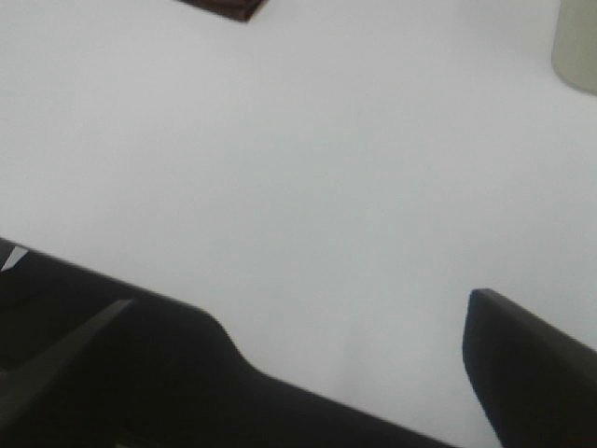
Quick check: how far is the surface at (276,257) from the surface at (335,116)?
1: 5.1 inches
2: 3.0 inches
3: 8.6 inches
4: 14.6 inches
1: 5.1 inches
Camera-to-surface at (335,116) range?
1: 4.6 inches
2: 8.3 inches
3: 15.1 inches
4: 27.4 inches
3: 15.1 inches
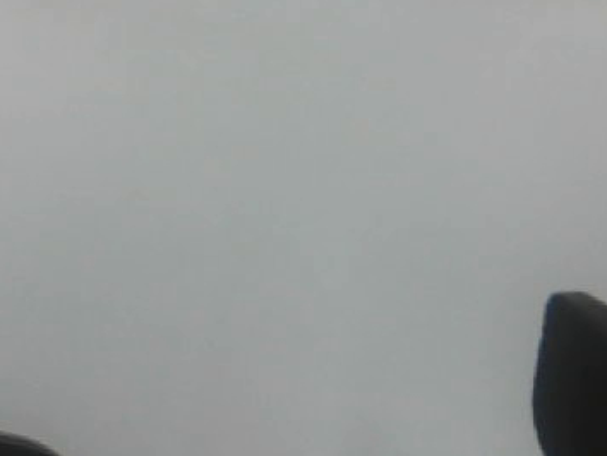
Quick check: how far is the surface at (414,64) from the surface at (64,297)?
1: 14.5 inches
2: 7.8 inches
2: 7.8 inches
Camera-to-surface at (218,263) range?
1: 8.8 inches
2: 14.5 inches
2: 14.5 inches
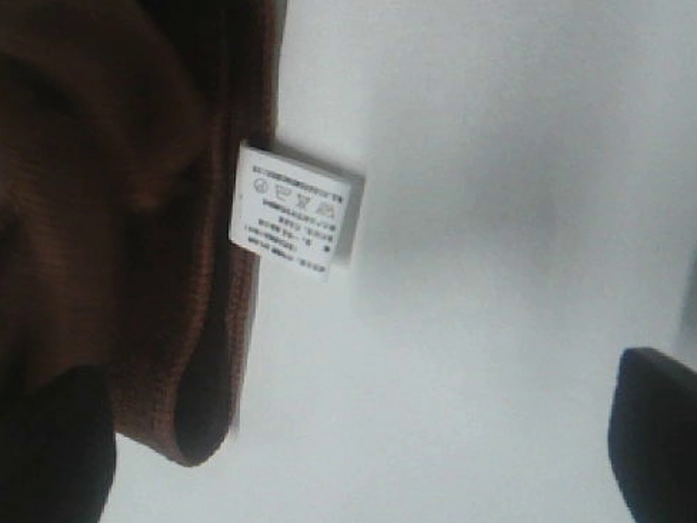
Quick check: how far is the surface at (603,242) from the tag @ (297,206)?
1: 1.9 inches
2: 2.7 inches
2: 2.7 inches
Camera-to-surface at (274,197) range?
1: 2.4 inches
2: 1.4 inches
3: 4.0 inches
4: 6.6 inches
4: 6.6 inches
